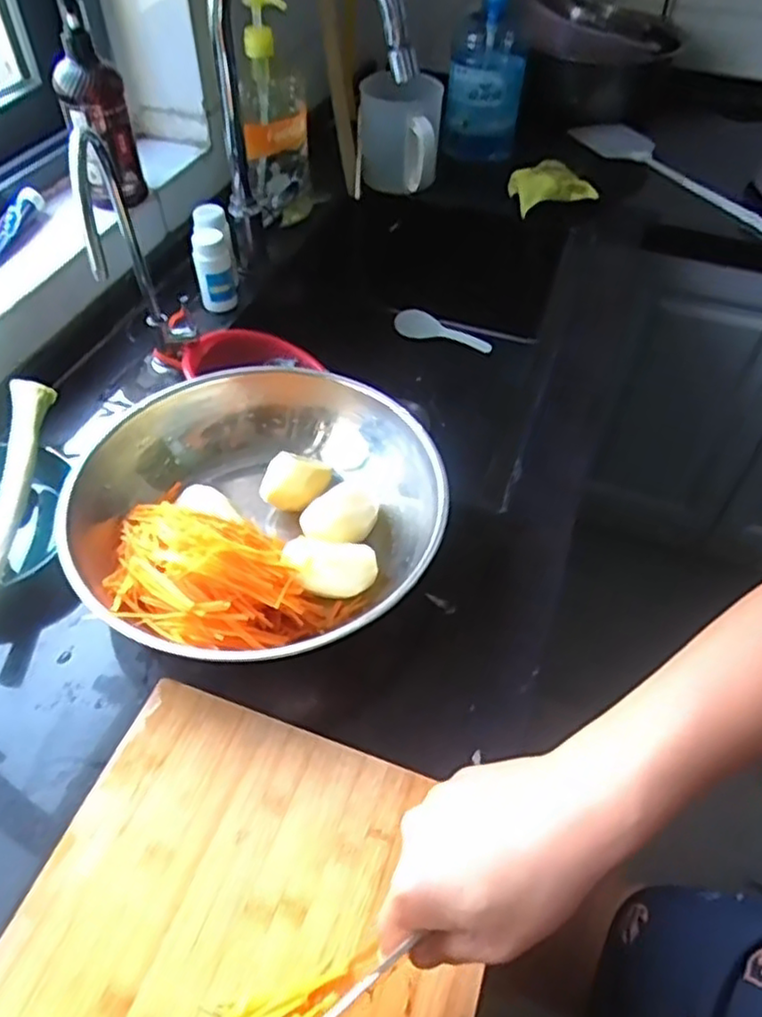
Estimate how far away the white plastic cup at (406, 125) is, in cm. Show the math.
Edges: (388, 70), (388, 194)
Actual span ≈ 18.3 cm
Apparent span = 194 - 70 = 124 px
Focal length ≈ 690 px
Depth = focal length × actual span / apparent span = 690 × 18.3 / 124 = 101.8 cm
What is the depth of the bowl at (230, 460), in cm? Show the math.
Edges: (54, 519), (449, 519)
Actual span ≈ 33.8 cm
Apparent span = 449 - 54 = 395 px
Depth = focal length × actual span / apparent span = 690 × 33.8 / 395 = 59.0 cm
